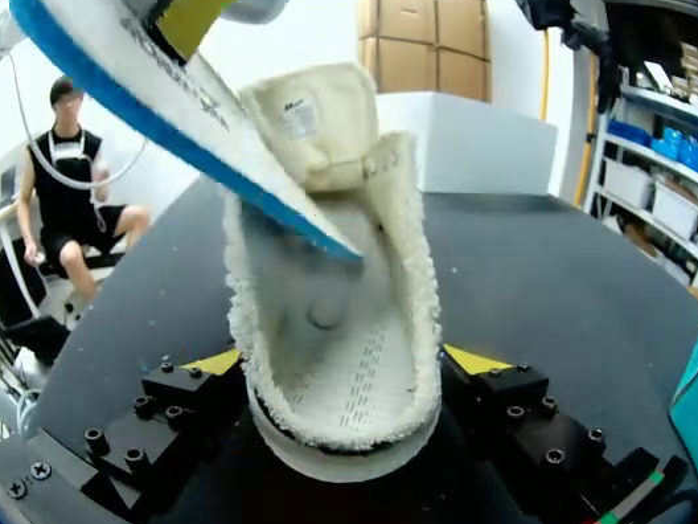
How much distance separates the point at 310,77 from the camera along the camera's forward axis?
14.8cm

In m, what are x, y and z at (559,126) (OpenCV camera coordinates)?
(1.562, -0.983, 1.447)

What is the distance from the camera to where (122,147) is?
1.15 meters

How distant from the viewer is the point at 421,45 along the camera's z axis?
3.700 feet

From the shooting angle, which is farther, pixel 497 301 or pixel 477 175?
pixel 477 175

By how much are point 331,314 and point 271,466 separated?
7.5 cm

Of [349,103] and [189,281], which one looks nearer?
[349,103]

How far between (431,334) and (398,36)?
61.73 inches

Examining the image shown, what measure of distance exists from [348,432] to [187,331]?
0.12 m

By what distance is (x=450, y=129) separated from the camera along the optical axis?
1.105 feet

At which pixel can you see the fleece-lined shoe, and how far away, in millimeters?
[335,391], 98 millimeters

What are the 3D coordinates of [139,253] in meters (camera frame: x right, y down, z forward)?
(-0.202, -0.007, 0.216)

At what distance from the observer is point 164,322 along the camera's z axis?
14.4 centimetres

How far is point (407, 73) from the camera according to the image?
1.21 metres

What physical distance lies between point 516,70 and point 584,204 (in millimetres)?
1185

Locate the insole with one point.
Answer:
(123, 66)

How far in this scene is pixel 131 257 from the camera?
0.21 m

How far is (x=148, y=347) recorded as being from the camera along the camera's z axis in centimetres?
12.5

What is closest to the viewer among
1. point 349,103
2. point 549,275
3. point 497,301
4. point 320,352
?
point 320,352
